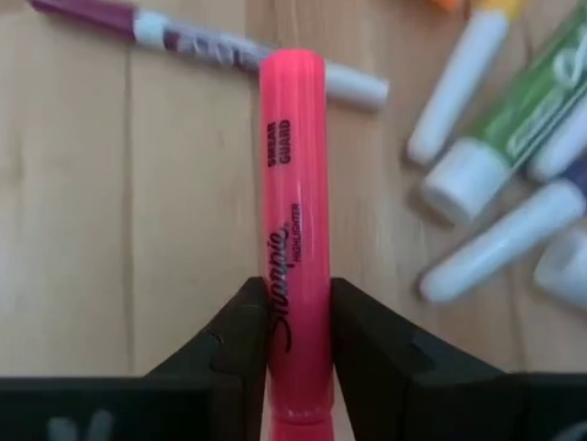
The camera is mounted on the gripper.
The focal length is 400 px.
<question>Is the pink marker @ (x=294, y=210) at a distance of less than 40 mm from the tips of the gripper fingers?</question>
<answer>Yes.</answer>
